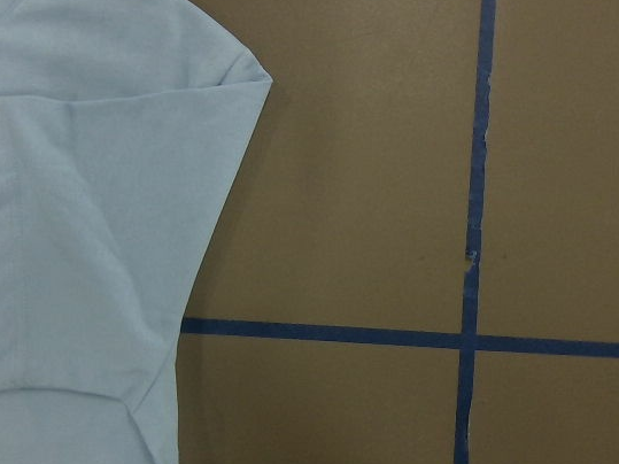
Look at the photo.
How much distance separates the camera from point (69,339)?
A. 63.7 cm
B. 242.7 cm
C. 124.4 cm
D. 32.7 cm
D.
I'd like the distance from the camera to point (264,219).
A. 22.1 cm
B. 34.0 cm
B.
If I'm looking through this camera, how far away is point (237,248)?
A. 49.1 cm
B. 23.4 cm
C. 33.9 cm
C.
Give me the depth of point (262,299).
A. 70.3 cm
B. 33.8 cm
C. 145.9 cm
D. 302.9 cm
B.
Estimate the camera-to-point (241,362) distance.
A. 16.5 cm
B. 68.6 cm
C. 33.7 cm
C.
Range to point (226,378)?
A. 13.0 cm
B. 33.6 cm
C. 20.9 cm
B.
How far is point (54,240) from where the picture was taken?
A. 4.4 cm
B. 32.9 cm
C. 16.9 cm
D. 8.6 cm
B.
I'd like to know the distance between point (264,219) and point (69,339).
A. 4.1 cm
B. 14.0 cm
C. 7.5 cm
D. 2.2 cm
B.
